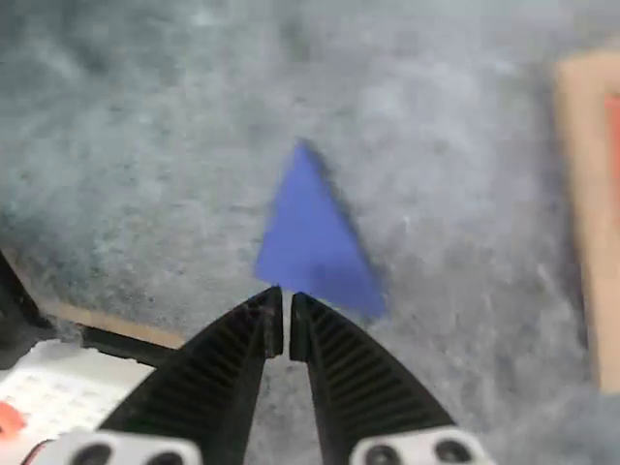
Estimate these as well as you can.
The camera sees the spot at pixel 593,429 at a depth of 7.5 in.
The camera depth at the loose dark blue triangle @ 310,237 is 5.7 in.
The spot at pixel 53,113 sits 5.1 in from the camera.
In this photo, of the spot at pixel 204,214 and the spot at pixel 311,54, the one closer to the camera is the spot at pixel 311,54.
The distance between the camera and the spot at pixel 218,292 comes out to 6.3 in.
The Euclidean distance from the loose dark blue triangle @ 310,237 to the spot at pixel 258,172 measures 1.1 in.
